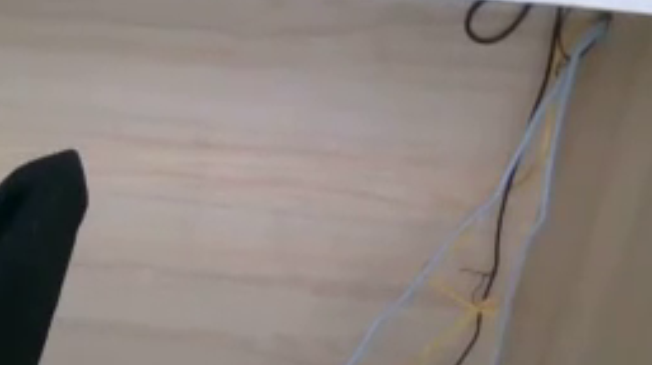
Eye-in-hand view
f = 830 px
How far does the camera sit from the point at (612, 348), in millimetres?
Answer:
657mm
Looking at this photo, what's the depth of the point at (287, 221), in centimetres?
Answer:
95.3cm
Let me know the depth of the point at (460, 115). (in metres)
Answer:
0.848m
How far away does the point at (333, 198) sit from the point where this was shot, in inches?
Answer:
36.5in
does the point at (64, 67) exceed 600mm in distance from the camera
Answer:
yes
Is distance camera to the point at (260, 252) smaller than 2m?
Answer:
yes
